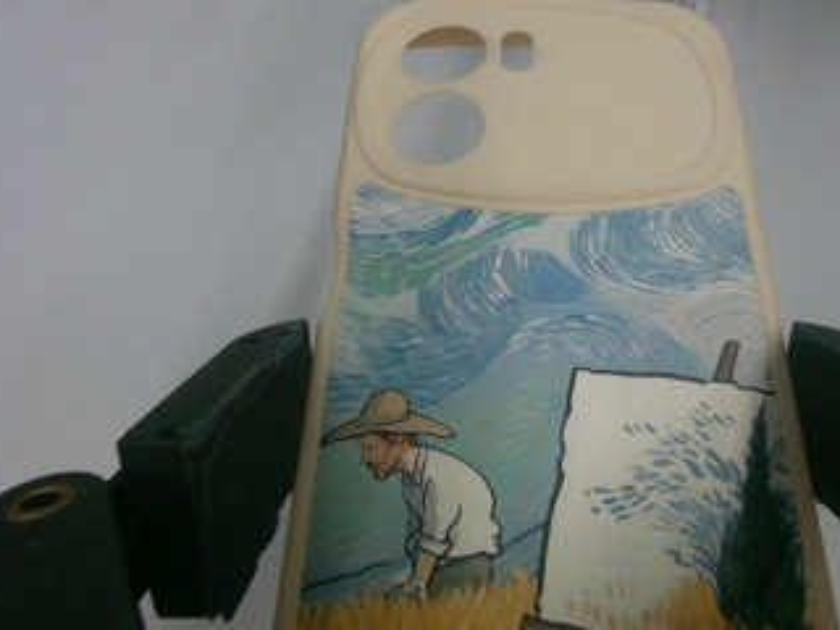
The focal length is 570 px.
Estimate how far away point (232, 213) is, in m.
0.23
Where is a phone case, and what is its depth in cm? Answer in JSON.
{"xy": [552, 479], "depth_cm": 7.6}
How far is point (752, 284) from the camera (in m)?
0.09
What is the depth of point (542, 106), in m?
0.10
